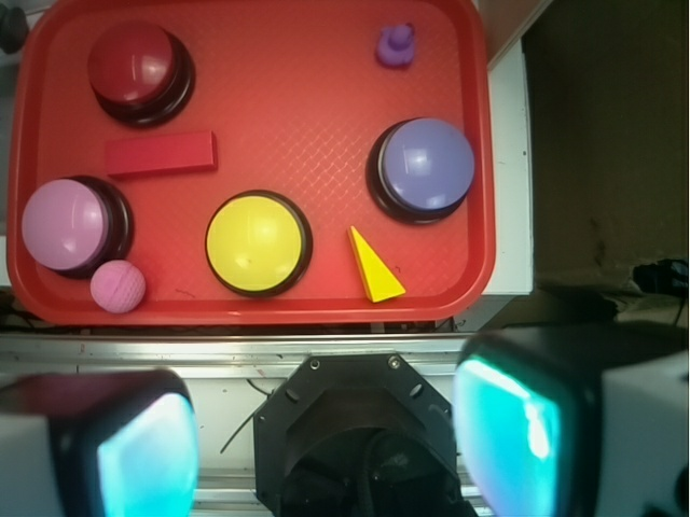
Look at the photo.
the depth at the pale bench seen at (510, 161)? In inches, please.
12.6 in
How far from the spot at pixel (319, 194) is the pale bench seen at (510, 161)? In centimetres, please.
17.9 cm
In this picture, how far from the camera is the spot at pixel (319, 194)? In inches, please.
11.9 in
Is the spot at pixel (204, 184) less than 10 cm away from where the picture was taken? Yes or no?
No
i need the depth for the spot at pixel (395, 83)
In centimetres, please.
31.0 cm
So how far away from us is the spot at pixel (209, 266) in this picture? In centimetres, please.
29.4 cm
